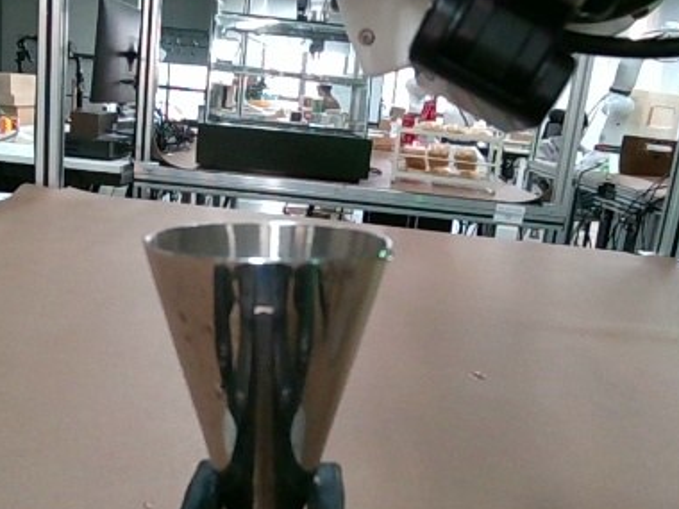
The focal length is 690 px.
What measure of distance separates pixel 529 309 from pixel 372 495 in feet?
1.631

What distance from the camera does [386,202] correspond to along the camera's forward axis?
187.4 centimetres

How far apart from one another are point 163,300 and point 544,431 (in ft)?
1.475

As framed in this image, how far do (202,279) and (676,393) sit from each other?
613 mm

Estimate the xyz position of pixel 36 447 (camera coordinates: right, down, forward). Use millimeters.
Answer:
(-181, 115, 402)

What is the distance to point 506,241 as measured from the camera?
127.2 cm

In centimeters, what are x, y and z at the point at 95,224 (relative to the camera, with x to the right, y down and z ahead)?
(-36.9, -4.6, 103.2)

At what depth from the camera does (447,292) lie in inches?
34.45

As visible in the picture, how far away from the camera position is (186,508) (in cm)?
13.8

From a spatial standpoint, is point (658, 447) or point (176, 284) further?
point (658, 447)

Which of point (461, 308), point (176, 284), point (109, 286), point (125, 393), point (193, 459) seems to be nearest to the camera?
point (176, 284)

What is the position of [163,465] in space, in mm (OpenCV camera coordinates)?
(-104, 124, 402)

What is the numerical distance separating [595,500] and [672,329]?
470mm

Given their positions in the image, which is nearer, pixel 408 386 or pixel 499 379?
pixel 408 386

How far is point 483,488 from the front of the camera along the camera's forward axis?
0.421m

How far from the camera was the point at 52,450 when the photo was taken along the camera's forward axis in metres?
0.400

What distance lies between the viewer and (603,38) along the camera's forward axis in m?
0.215

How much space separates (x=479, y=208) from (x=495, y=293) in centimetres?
105.2

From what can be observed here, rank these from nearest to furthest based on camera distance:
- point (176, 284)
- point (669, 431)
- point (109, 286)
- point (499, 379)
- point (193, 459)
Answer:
point (176, 284) < point (193, 459) < point (669, 431) < point (499, 379) < point (109, 286)

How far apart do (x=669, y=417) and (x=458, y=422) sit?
191 millimetres

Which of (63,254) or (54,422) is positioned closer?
(54,422)

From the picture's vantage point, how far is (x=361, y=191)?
1873 millimetres

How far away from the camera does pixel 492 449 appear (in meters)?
0.472
